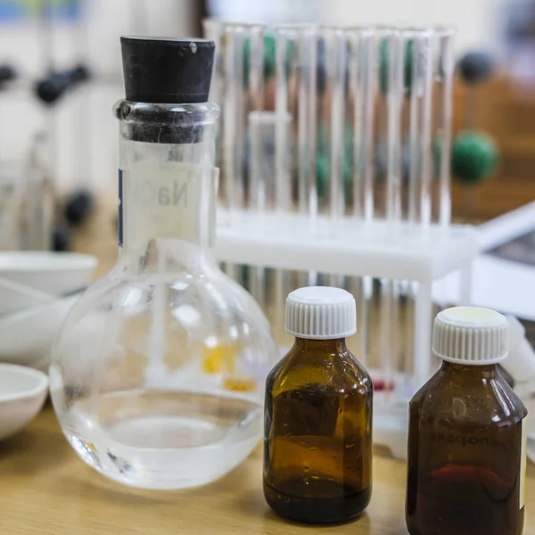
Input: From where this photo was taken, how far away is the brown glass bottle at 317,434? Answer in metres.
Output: 0.55 metres.
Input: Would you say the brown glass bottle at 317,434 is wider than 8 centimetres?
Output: Nope.
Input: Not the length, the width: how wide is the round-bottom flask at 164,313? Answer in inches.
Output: 3 inches.
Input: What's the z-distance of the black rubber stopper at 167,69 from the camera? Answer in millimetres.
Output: 552 millimetres.
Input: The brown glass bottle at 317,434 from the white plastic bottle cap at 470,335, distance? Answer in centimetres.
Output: 8 centimetres.
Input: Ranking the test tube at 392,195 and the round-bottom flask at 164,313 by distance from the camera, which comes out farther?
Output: The test tube.
